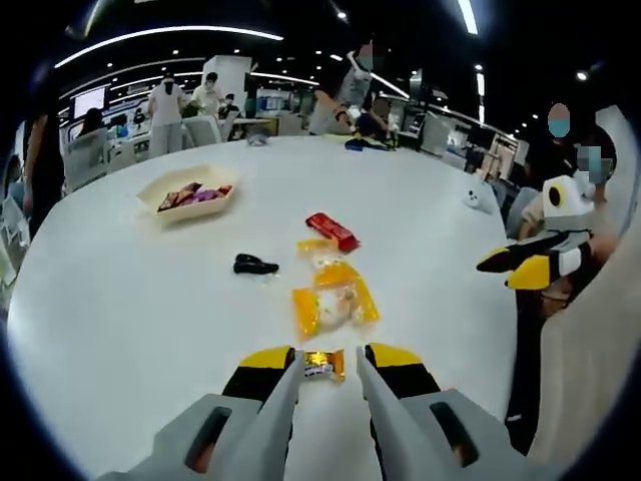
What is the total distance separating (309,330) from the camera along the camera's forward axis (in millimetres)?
163

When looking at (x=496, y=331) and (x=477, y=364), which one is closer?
(x=477, y=364)

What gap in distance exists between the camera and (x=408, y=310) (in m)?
0.205

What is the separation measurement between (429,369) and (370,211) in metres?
0.292

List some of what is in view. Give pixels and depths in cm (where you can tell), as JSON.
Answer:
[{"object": "small gold-wrapped candy", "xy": [324, 365], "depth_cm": 13.9}, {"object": "cream bowl", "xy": [187, 194], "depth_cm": 28.3}, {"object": "yellow snack bag", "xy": [334, 304], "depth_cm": 17.7}, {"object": "red bar", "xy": [332, 230], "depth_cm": 28.6}, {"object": "white table", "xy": [120, 321]}]

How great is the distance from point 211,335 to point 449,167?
5.227 feet

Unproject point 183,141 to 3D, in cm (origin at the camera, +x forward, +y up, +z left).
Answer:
(218.3, 145.5, 196.0)

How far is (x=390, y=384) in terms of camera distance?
0.065 meters

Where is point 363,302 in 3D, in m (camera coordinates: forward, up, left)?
(0.183, -0.049, -0.033)

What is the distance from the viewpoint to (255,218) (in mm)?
310

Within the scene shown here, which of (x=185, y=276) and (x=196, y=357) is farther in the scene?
(x=185, y=276)

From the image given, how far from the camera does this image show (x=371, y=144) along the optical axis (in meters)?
1.168

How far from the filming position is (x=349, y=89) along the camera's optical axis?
115.7cm

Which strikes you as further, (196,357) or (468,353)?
(468,353)

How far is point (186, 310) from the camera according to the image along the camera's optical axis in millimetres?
163

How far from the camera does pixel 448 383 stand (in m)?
0.135

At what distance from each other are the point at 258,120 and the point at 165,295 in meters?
3.510

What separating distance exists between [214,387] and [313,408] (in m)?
0.074
